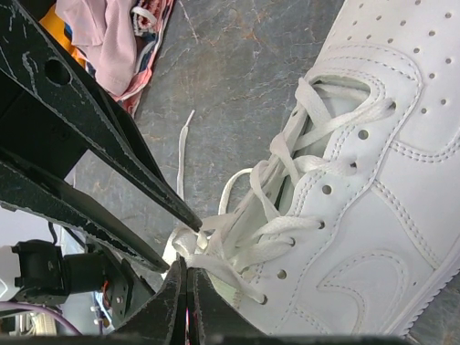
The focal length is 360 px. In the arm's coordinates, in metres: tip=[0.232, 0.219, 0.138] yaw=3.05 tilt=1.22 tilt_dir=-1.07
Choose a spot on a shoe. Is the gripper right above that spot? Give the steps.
Shoe: at (362, 214)
Spot straight below the gripper: (360, 255)
Offset right in the image ≈ 0.043 m
Offset up in the image ≈ 0.022 m
Image right, in the arm's axes = (cos(yaw), sin(yaw)) = (cos(3.05), sin(3.05)) = (-0.996, 0.091)
Image up, in the arm's axes = (-sin(yaw), cos(yaw)) = (-0.091, -0.996)
Move = offset right · image right + offset up · image up = 0.043 · (-0.996, 0.091) + 0.022 · (-0.091, -0.996) = (-0.045, -0.018) m
Goal = tip + move = (0.232, 0.219) + (-0.045, -0.018) = (0.187, 0.201) m
Length of the move = √((-0.045)² + (-0.018)²) = 0.048 m
Lined up (within 0.02 m)? 0.048 ≥ 0.02, so no
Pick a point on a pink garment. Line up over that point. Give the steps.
Pink garment: at (100, 23)
Spot straight below the gripper: (360, 255)
Offset right in the image ≈ -0.311 m
Offset up in the image ≈ 0.282 m
Image right, in the arm's axes = (cos(yaw), sin(yaw)) = (cos(3.05), sin(3.05)) = (-0.996, 0.091)
Image up, in the arm's axes = (-sin(yaw), cos(yaw)) = (-0.091, -0.996)
Move = offset right · image right + offset up · image up = -0.311 · (-0.996, 0.091) + 0.282 · (-0.091, -0.996) = (0.284, -0.309) m
Goal = tip + move = (0.232, 0.219) + (0.284, -0.309) = (0.516, -0.090) m
Length of the move = √(0.284² + (-0.309)²) = 0.420 m
Lined up before moving (within 0.02 m)? 0.420 ≥ 0.02, so no
